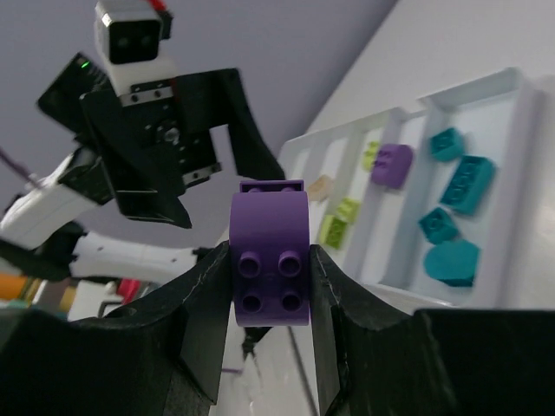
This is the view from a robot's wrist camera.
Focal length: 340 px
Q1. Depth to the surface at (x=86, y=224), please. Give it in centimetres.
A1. 83.3 cm

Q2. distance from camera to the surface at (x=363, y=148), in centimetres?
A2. 58.4 cm

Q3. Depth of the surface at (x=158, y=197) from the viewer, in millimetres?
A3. 247 mm

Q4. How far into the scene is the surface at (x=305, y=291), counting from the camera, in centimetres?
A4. 13.8 cm

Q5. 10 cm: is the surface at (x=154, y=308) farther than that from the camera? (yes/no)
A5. No

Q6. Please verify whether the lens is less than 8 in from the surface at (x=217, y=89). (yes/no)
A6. No

